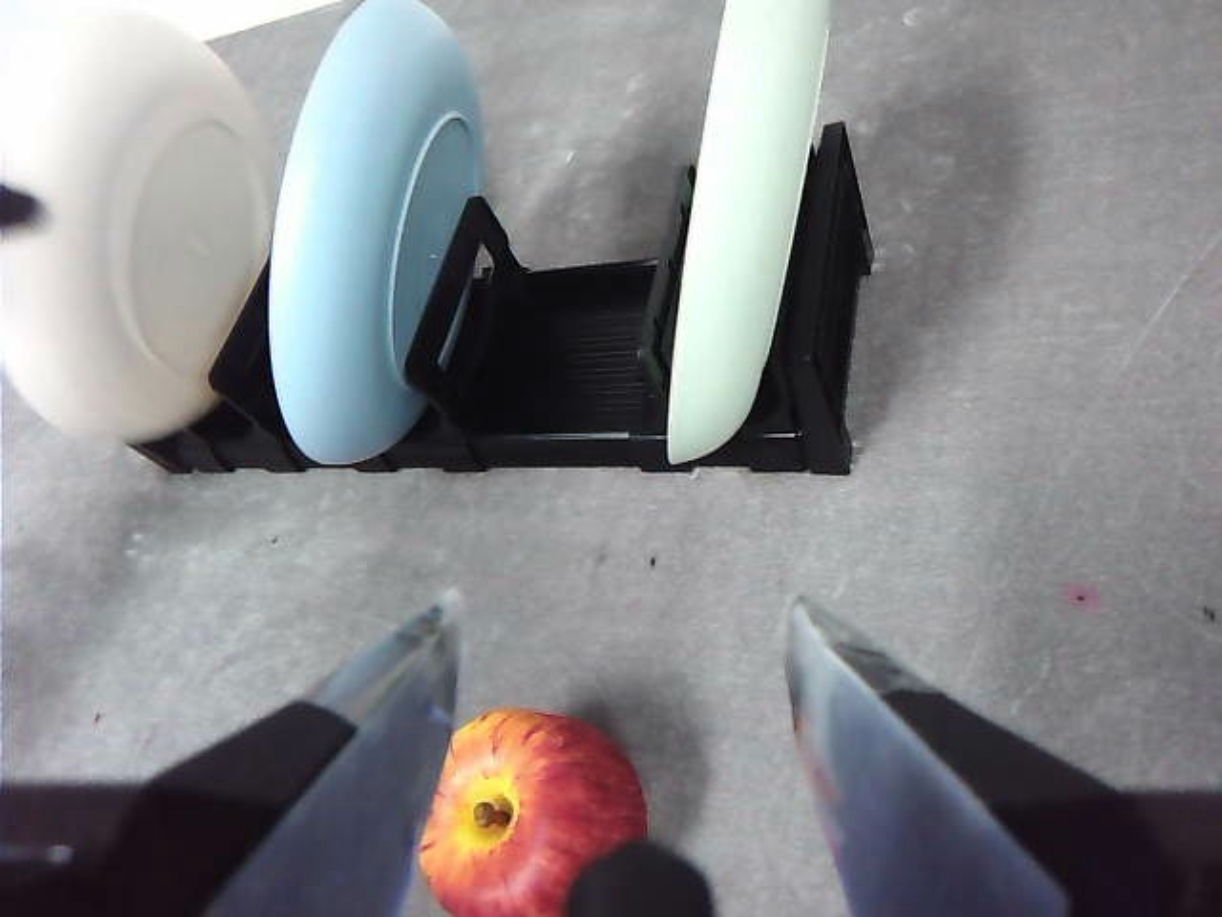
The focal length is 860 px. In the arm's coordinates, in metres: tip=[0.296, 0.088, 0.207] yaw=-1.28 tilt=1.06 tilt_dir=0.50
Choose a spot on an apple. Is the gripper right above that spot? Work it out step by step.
Apple: pixel (537, 797)
Where the gripper would land: (822, 881)
Gap right in the picture ≈ -0.075 m
Gap up in the picture ≈ 0.016 m
Picture right, in the arm's axes = (cos(yaw), sin(yaw)) = (cos(-1.28), sin(-1.28)) = (0.287, -0.958)
Picture up, in the arm's axes = (-sin(yaw), cos(yaw)) = (0.958, 0.287)
Move = gap right × picture right + gap up × picture up = -0.075 × (0.287, -0.958) + 0.016 × (0.958, 0.287) = (-0.006, 0.076) m
New position = tip + move = (0.296, 0.088) + (-0.006, 0.076) = (0.290, 0.164) m
Length of the move = √((-0.006)² + 0.076²) = 0.076 m
Lined up (within 0.02 m)? 0.076 ≥ 0.02, so no
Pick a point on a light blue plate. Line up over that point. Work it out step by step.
Light blue plate: pixel (384, 170)
Where the gripper would land: (822, 881)
Gap right in the picture ≈ -0.098 m
Gap up in the picture ≈ 0.198 m
Picture right, in the arm's axes = (cos(yaw), sin(yaw)) = (cos(-1.28), sin(-1.28)) = (0.287, -0.958)
Picture up, in the arm's axes = (-sin(yaw), cos(yaw)) = (0.958, 0.287)
Move = gap right × picture right + gap up × picture up = -0.098 × (0.287, -0.958) + 0.198 × (0.958, 0.287) = (0.162, 0.151) m
New position = tip + move = (0.296, 0.088) + (0.162, 0.151) = (0.458, 0.239) m
Length of the move = √(0.162² + 0.151²) = 0.221 m
Already lined up (within 0.02 m)? 0.221 ≥ 0.02, so no
